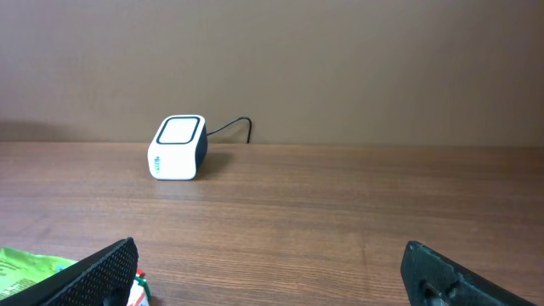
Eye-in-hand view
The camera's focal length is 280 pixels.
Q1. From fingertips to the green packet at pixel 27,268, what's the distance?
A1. about 14.0in

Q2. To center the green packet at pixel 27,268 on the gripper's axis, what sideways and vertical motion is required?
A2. left: 10.7in, down: 6.8in

